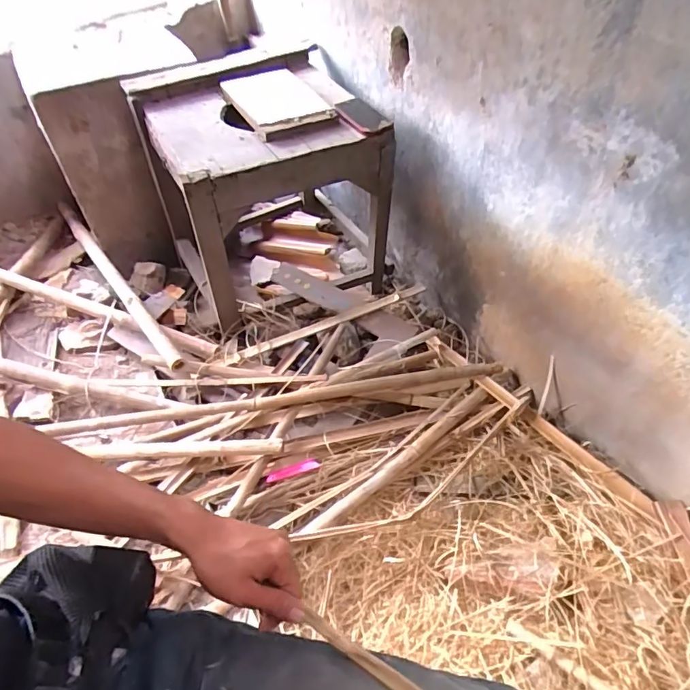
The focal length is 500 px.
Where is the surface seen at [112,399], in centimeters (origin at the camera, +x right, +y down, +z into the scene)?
(-48.0, 11.2, 102.6)

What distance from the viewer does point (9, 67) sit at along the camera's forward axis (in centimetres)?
132.4

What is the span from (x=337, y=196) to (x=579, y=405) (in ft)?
2.814

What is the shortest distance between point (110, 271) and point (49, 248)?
40.0 cm

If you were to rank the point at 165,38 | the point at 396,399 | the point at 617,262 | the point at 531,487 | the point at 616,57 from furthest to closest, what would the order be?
1. the point at 165,38
2. the point at 396,399
3. the point at 531,487
4. the point at 617,262
5. the point at 616,57

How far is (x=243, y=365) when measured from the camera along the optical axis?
3.598 feet

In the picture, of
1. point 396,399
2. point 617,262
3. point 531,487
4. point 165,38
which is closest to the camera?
point 617,262

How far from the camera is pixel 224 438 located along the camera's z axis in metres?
0.928

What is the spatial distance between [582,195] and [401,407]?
1.680 ft

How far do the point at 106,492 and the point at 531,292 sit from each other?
75.8 cm

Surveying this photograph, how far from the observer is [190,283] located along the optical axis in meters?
1.312

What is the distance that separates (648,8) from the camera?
55.5 centimetres

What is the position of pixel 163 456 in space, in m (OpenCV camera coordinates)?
(-0.327, 0.201, 0.897)

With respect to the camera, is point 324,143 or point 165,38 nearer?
point 324,143

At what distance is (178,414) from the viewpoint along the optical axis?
0.972 meters

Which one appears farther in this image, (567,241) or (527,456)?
(527,456)

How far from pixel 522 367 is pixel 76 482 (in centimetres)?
83.7

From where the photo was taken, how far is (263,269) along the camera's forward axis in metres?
1.420

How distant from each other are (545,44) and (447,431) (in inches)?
25.72

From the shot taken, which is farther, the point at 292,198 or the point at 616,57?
the point at 292,198

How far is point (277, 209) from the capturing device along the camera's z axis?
1478 millimetres

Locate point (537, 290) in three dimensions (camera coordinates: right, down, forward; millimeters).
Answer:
(346, -97, 895)

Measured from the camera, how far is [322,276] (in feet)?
4.474
